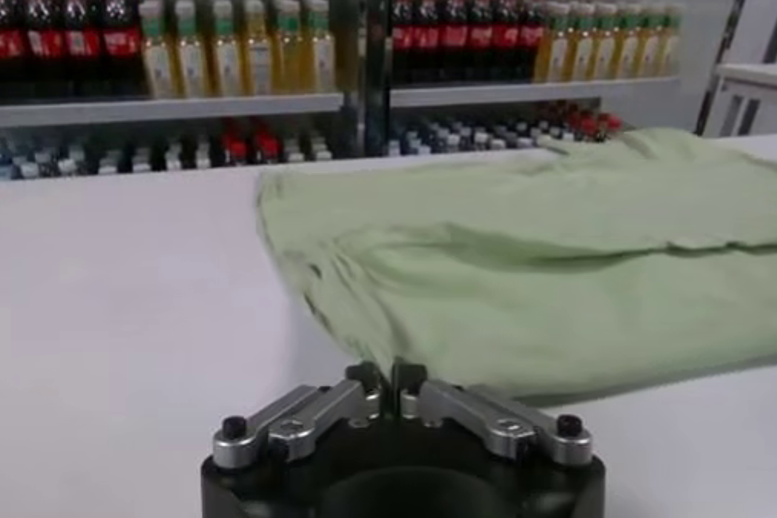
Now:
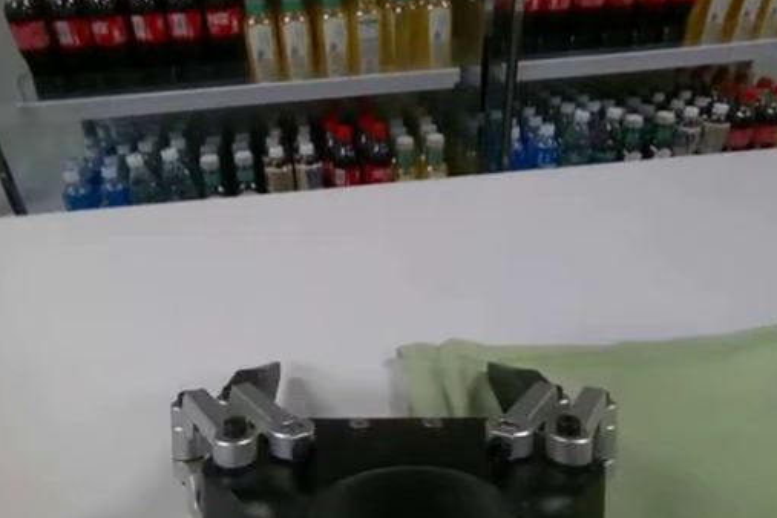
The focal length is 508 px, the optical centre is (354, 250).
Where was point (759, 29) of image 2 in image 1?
[591, 73]
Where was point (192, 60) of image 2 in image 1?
[90, 76]
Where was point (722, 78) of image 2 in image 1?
[570, 113]
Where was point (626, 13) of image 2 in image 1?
[483, 53]
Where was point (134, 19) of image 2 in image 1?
[30, 34]
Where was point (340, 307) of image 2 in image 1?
[165, 243]
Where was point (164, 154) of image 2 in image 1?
[62, 164]
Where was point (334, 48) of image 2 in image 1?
[228, 71]
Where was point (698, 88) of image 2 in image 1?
[554, 120]
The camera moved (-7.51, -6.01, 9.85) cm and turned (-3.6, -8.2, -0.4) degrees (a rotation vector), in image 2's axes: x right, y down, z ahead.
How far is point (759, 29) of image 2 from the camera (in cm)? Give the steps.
In image 1: (591, 73)
Lens distortion: small
With the camera's turn undone = (591, 73) rotated by (3.6, 8.2, 0.4) degrees = (696, 22)
Parallax in x = 696 - 759 = -63 px
Pixels from centre = 696 - 354 = 342 px
Depth = (focal length · move right - pixels from centre · move ahead) / parallax = (508 · (-7.51) - 342 · 9.85) / (-63) = (-3815.08 - 3368.7) / (-63) = -7183.78 / (-63) = 114.0 cm
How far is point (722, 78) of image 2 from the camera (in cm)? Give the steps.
In image 1: (570, 113)
Lens distortion: small
With the camera's turn undone = (570, 113) rotated by (3.6, 8.2, 0.4) degrees = (669, 68)
Parallax in x = 669 - 722 = -53 px
Pixels from centre = 669 - 354 = 315 px
Depth = (focal length · move right - pixels from centre · move ahead) / parallax = (508 · (-7.51) - 315 · 9.85) / (-53) = (-3815.08 - 3102.75) / (-53) = -6917.83 / (-53) = 130.5 cm
